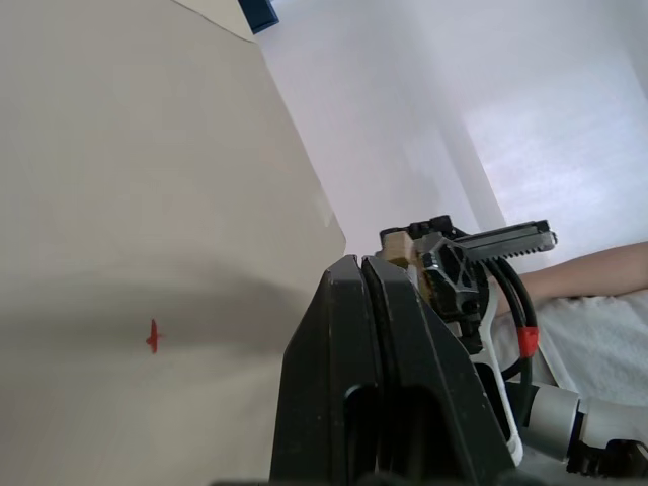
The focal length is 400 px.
[request] Checking: how far is the surface at x=597, y=329 from my camera right now? (Unit: inches)
[reply] 25.2
[request] What is the depth value of the surface at x=463, y=240? (Unit: inches)
[reply] 7.3
[request] depth from camera for the surface at x=441, y=367
(Unit: inches)
[reply] 2.5
[request] Work out whether the surface at x=581, y=295 or the surface at x=396, y=316 is the more distant one.
[reply] surface at x=581, y=295
[request] distance camera the surface at x=599, y=332
(Unit: inches)
[reply] 25.1
